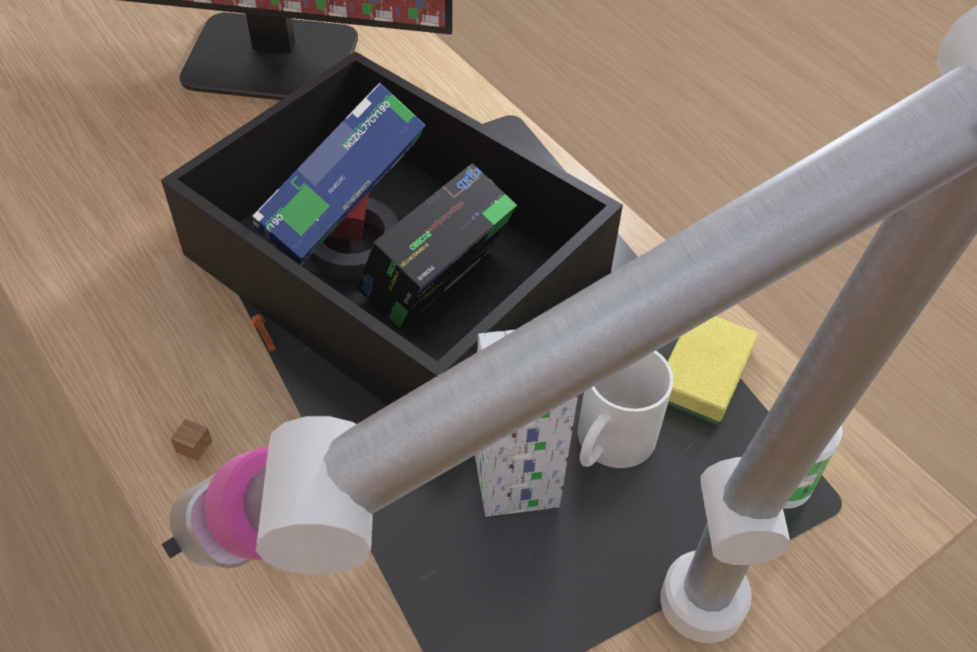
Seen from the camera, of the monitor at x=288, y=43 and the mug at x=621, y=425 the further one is the monitor.
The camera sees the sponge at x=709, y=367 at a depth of 1.10 meters.
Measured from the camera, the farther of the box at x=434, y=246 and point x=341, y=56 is point x=341, y=56.
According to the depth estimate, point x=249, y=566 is 0.98 meters from the camera.
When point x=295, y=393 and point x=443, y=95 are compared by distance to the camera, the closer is point x=295, y=393.
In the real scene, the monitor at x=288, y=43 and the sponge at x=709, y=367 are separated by 0.75 meters, point to point.
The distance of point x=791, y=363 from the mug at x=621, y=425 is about 0.26 meters.
